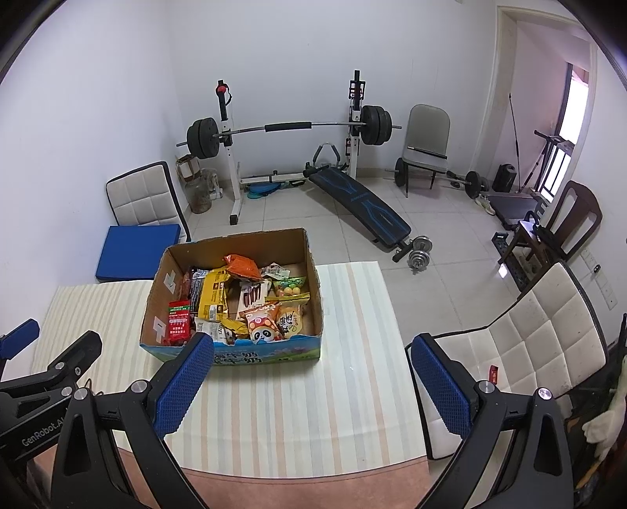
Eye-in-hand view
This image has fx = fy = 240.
Q: Could you figure out which of the surface at (513, 274) and the surface at (187, 361) is farther away?
[A] the surface at (187, 361)
[B] the surface at (513, 274)
A: B
Q: What distance is the surface at (450, 157) from the camera at?
[A] 201 cm
[B] 96 cm
[C] 419 cm
A: A
Q: Need depth of the surface at (383, 213) from the camera.
[A] 1689 cm
[B] 357 cm
[C] 777 cm
[D] 164 cm
A: D
Q: Judge whether the surface at (493, 165) lies more than 120 cm away from the camera.
[A] No
[B] Yes
A: B
Q: Find which of the surface at (433, 329) and the surface at (293, 208) lies farther from the camera.
[A] the surface at (293, 208)
[B] the surface at (433, 329)
A: A
Q: Distance of the surface at (433, 329) relative to the surface at (493, 165)?
[A] 124 cm
[B] 40 cm
[C] 71 cm
[D] 218 cm
A: D
